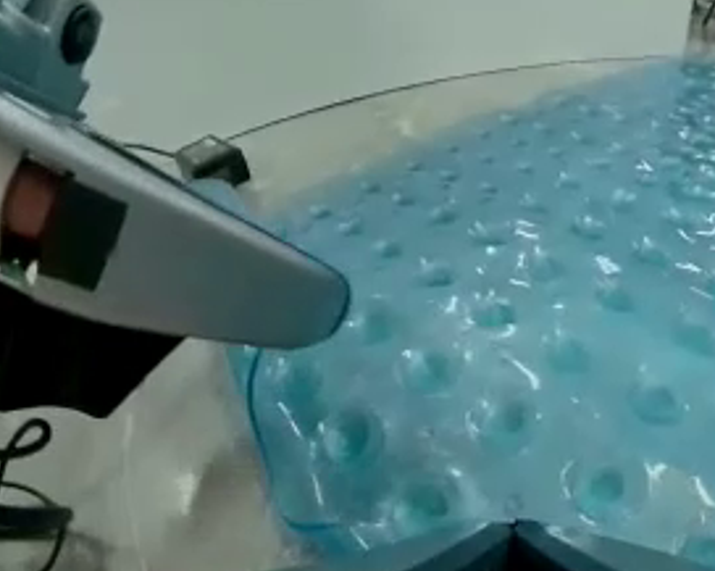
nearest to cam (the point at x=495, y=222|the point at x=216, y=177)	The point at x=495, y=222
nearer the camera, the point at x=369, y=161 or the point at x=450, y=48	The point at x=369, y=161
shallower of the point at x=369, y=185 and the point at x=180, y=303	The point at x=180, y=303
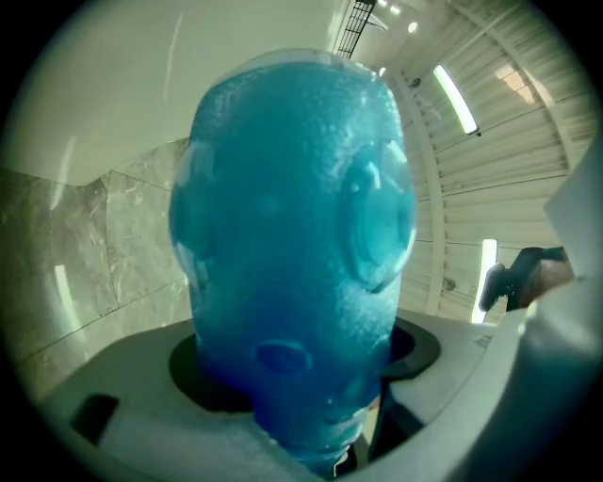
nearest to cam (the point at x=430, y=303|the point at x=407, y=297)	The point at x=430, y=303
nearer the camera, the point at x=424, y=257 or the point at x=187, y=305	The point at x=187, y=305
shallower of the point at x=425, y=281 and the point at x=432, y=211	The point at x=432, y=211
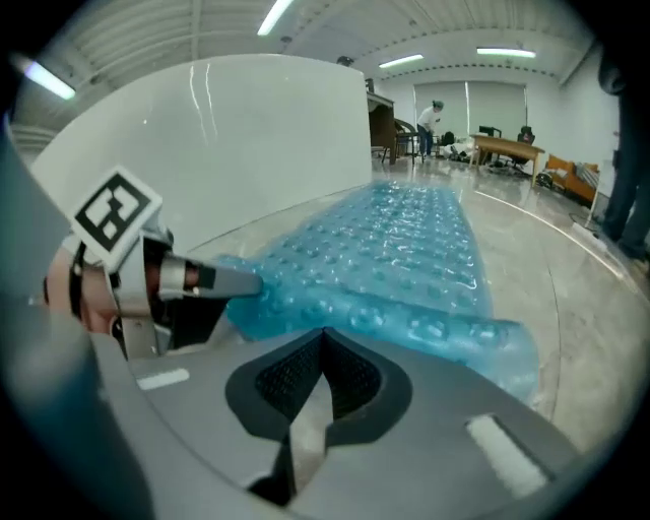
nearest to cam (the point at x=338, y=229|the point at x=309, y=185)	The point at x=338, y=229
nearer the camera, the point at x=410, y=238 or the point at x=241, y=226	The point at x=410, y=238
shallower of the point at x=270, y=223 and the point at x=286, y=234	The point at x=286, y=234
